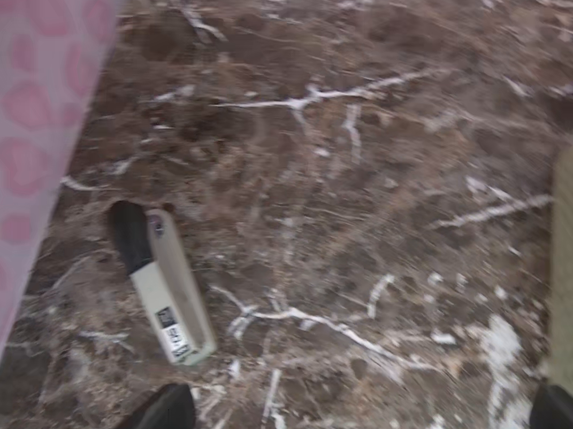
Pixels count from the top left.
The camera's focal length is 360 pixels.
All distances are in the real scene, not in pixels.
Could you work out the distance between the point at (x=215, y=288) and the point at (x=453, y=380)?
approximately 23.9 cm

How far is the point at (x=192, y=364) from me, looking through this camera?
approximately 36.0 cm

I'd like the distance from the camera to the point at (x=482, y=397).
approximately 28.8 cm

